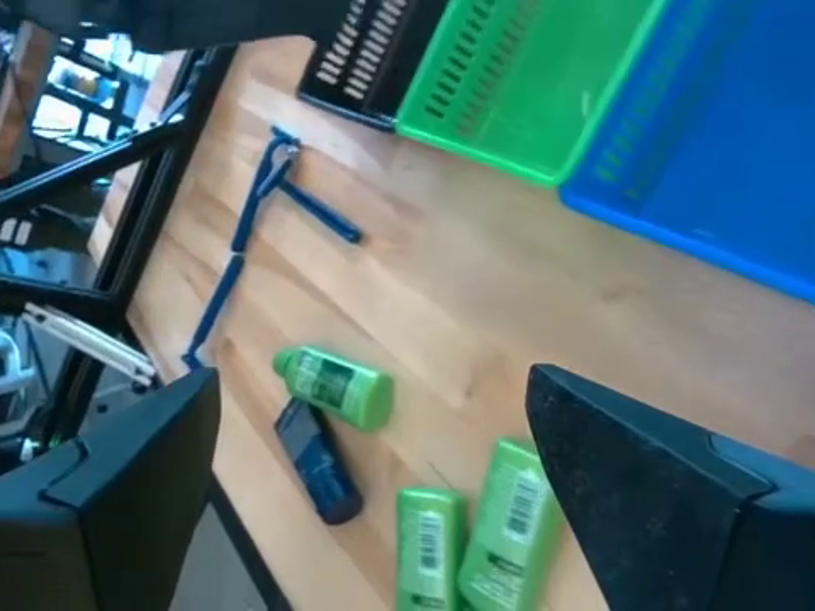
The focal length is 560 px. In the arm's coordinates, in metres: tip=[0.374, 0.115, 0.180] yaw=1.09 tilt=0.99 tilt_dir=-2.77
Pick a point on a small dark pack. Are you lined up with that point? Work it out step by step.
Small dark pack: at (314, 459)
Going straight down, the gripper lands at: (698, 413)
Offset right in the picture ≈ -0.213 m
Offset up in the picture ≈ -0.026 m
Picture right, in the arm's axes = (cos(yaw), sin(yaw)) = (cos(1.09), sin(1.09)) = (0.462, 0.887)
Picture up, in the arm's axes = (-sin(yaw), cos(yaw)) = (-0.887, 0.462)
Move = offset right * picture right + offset up * picture up = -0.213 * (0.462, 0.887) + (-0.026) * (-0.887, 0.462) = (-0.075, -0.201) m
New position = tip + move = (0.374, 0.115) + (-0.075, -0.201) = (0.299, -0.086) m
Length of the move = sqrt((-0.075)^2 + (-0.201)^2) = 0.215 m
Lined up (within 0.02 m)? 0.215 >= 0.02, so no
